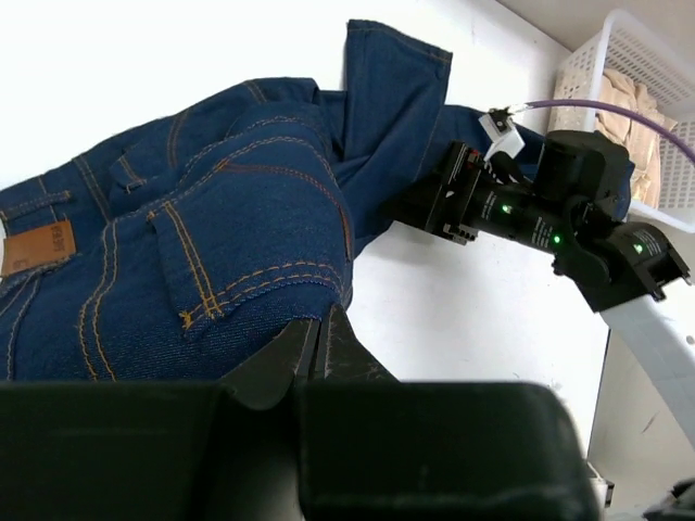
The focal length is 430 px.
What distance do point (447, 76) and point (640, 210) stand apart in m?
0.372

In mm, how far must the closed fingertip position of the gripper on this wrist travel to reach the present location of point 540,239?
343

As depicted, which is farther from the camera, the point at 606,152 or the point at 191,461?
the point at 606,152

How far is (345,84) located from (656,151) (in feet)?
2.022

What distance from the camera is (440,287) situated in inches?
24.08

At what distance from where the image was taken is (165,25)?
0.435m

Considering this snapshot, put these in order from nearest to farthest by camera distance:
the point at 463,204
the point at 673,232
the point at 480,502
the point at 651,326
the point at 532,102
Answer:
1. the point at 480,502
2. the point at 651,326
3. the point at 463,204
4. the point at 532,102
5. the point at 673,232

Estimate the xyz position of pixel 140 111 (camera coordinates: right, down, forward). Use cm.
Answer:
(-20.1, -15.5, 42.8)

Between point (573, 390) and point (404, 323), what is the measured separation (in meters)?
0.405

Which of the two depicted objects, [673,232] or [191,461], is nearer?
[191,461]

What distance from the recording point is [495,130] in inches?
18.44

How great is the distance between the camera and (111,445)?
0.031m

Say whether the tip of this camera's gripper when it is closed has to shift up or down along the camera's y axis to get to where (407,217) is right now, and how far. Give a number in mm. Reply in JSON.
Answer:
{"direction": "up", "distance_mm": 70}

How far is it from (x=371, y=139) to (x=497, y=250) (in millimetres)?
281

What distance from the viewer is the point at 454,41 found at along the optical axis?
602 millimetres

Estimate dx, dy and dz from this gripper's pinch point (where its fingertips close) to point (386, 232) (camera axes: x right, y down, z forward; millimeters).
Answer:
(67, -59, 417)

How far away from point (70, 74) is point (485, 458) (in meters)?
0.495

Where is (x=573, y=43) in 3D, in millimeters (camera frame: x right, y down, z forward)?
(384, -361, 689)

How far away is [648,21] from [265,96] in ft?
1.892

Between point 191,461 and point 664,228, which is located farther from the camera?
point 664,228

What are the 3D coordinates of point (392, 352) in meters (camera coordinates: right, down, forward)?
(0.073, 0.119, 0.580)

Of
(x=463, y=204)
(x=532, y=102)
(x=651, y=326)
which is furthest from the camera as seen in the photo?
(x=532, y=102)

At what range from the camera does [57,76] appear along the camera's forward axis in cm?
39.6

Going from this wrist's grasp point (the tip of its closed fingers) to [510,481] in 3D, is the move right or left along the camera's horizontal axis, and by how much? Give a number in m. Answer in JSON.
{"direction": "right", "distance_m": 0.017}

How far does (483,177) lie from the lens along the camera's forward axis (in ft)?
1.516

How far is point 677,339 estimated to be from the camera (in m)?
0.342

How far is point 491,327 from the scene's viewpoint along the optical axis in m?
0.661
